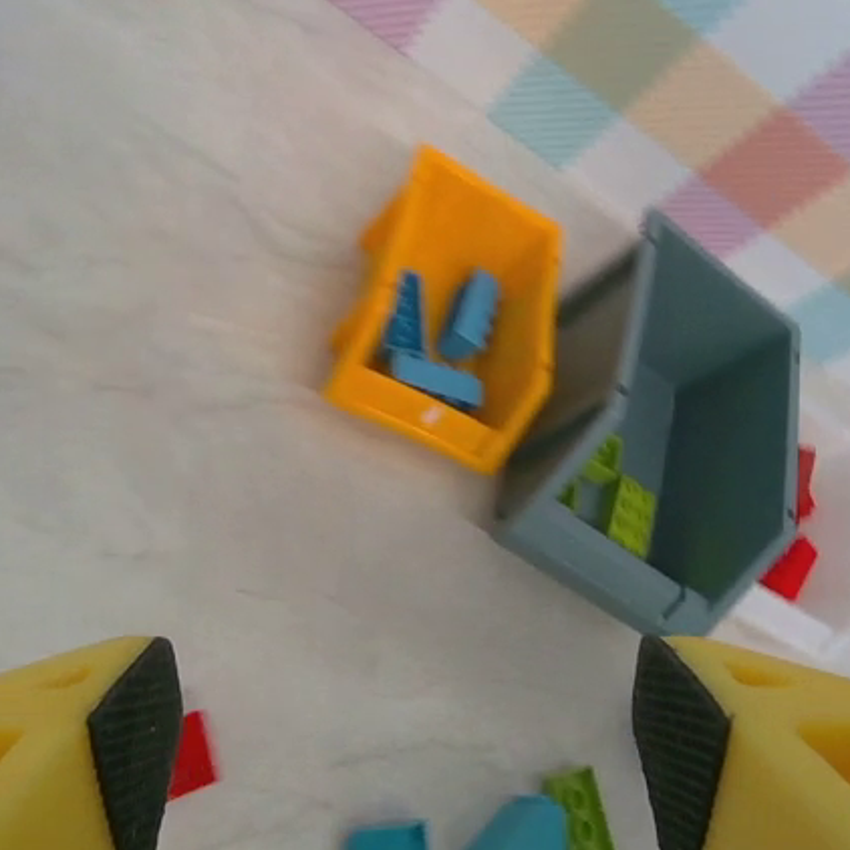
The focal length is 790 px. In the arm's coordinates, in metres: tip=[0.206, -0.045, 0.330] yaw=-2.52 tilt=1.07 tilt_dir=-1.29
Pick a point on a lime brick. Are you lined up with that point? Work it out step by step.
Lime brick: at (585, 812)
Going straight down, the gripper lands at: (16, 787)
Error right in the image ~ 0.303 m
Error up in the image ~ -0.008 m
Image right, in the arm's axes = (cos(yaw), sin(yaw)) = (cos(-2.52), sin(-2.52)) = (-0.813, -0.582)
Image up, in the arm's axes = (-sin(yaw), cos(yaw)) = (0.582, -0.813)
Move = error right * image right + error up * image up = 0.303 * (-0.813, -0.582) + (-0.008) * (0.582, -0.813) = (-0.251, -0.170) m
New position = tip + move = (0.206, -0.045) + (-0.251, -0.170) = (-0.045, -0.215) m
Length of the move = sqrt((-0.251)**2 + (-0.170)**2) = 0.303 m
Lined up (within 0.02 m)? 0.303 >= 0.02, so no
